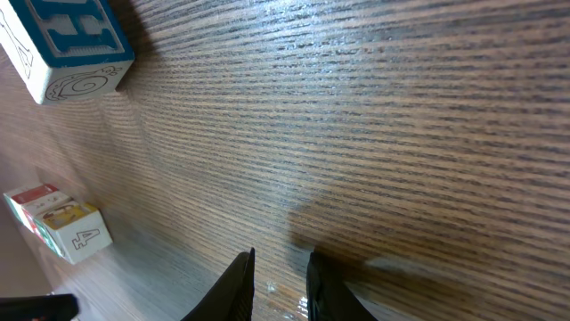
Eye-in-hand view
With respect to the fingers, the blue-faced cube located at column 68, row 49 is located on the left.
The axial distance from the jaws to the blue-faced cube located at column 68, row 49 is 0.029m.
